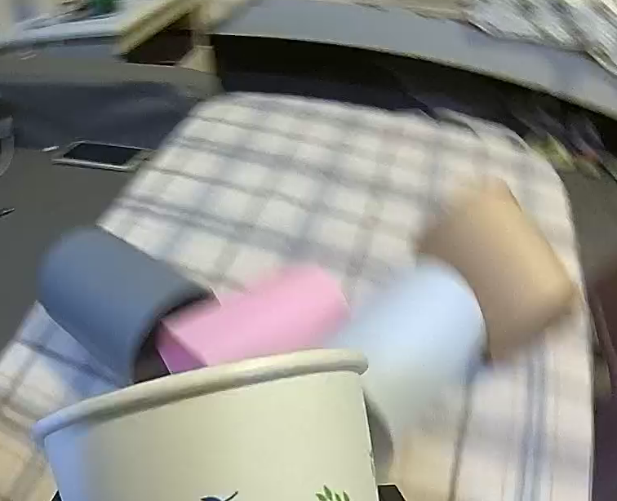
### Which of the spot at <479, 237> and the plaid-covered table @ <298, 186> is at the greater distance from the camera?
The plaid-covered table @ <298, 186>

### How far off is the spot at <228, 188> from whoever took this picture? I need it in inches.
17.1 inches

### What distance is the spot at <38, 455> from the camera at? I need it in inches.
9.7 inches

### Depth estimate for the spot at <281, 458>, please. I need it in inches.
2.9 inches

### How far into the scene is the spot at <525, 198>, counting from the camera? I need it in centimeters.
44.8 centimeters

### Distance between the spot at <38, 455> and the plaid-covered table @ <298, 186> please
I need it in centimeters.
29.8 centimeters

